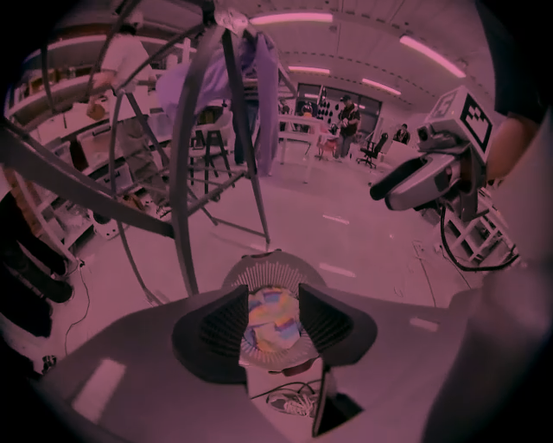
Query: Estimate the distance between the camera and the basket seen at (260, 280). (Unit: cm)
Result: 52.7
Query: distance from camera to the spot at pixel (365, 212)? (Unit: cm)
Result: 125.6
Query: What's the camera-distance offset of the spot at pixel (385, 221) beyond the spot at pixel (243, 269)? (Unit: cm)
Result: 75.6
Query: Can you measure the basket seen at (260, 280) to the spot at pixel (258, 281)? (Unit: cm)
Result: 1.2
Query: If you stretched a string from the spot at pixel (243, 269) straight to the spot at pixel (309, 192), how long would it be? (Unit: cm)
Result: 124.0
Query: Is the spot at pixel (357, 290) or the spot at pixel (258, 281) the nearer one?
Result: spot at pixel (258, 281)
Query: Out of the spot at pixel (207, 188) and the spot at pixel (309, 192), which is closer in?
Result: spot at pixel (207, 188)
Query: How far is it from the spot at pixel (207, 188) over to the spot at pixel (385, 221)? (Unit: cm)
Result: 190.3
